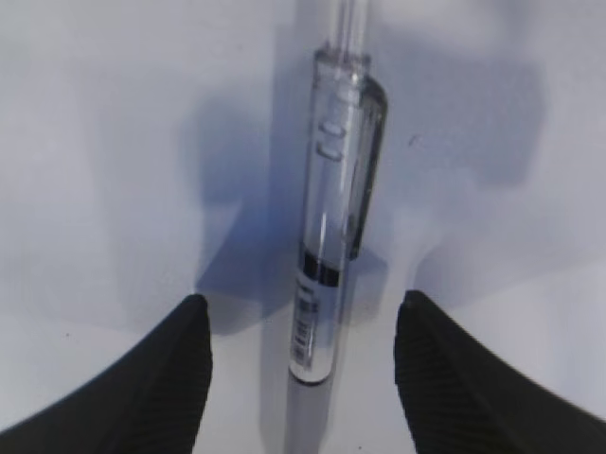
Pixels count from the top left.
(1) Compute the lateral displacement of the pen seen at (347, 113) from the center of the fingertips. (in cm) Leave out the unit. Use signs: + is right.
Solution: 0.9
